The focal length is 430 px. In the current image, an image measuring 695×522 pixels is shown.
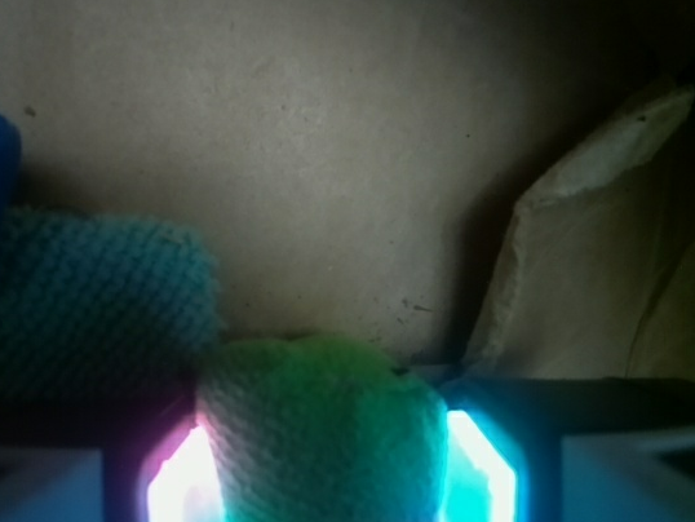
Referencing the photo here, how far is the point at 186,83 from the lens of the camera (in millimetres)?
75

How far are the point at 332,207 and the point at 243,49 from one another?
0.114 ft

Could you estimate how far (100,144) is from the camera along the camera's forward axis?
72 millimetres

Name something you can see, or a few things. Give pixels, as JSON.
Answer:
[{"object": "brown paper wall", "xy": [346, 119]}, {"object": "rag", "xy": [63, 301]}, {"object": "green animal", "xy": [327, 456]}]

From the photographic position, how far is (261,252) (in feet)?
0.28

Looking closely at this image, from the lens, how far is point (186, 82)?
0.07 meters

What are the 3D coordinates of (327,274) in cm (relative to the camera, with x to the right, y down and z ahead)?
(-0.4, 0.3, 9.1)

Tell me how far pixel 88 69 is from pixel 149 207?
26 millimetres

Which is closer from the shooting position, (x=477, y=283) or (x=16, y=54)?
(x=16, y=54)

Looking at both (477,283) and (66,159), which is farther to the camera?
(477,283)

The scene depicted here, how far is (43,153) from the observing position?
0.224 ft

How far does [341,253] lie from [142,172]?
0.139ft

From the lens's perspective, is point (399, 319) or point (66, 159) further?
point (399, 319)

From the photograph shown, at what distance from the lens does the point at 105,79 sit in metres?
0.07

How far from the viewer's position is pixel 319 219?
0.09 metres

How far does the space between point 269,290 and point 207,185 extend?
2.4 cm

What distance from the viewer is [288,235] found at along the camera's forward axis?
8.7 cm

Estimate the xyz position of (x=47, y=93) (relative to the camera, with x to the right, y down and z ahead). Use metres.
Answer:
(-0.051, -0.029, 0.067)
